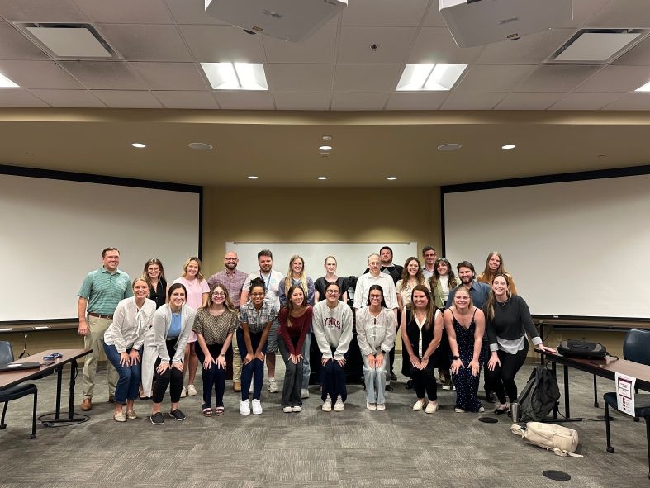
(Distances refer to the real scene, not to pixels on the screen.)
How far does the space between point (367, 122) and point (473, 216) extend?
361 cm

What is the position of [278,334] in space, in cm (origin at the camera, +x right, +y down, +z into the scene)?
(-46, 90, 414)

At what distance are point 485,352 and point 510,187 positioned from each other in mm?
3653

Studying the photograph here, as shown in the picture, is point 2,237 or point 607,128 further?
point 2,237

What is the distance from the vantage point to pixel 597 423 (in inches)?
145

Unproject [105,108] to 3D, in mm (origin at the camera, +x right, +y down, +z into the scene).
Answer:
(-2271, -1400, 4266)

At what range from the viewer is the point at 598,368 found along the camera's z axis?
119 inches

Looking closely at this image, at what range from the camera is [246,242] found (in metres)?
7.47

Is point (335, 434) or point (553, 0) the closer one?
point (553, 0)

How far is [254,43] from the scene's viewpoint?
315 centimetres

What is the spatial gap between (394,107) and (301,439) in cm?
324

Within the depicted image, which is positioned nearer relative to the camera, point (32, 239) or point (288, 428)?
point (288, 428)

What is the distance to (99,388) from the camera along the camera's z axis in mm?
4939

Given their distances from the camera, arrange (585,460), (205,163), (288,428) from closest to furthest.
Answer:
(585,460), (288,428), (205,163)

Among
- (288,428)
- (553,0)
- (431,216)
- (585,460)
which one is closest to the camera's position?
(553,0)

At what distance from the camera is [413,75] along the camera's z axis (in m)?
3.79

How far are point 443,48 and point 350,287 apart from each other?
114 inches

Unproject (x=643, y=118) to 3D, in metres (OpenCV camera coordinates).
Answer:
(3.39, -1.34, 4.41)

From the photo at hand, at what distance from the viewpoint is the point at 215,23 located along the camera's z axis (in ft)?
9.54

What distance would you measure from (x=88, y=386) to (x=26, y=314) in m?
2.69

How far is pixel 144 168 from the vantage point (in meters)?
6.13

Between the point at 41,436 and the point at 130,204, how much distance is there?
412cm

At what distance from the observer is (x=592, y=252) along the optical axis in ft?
20.7
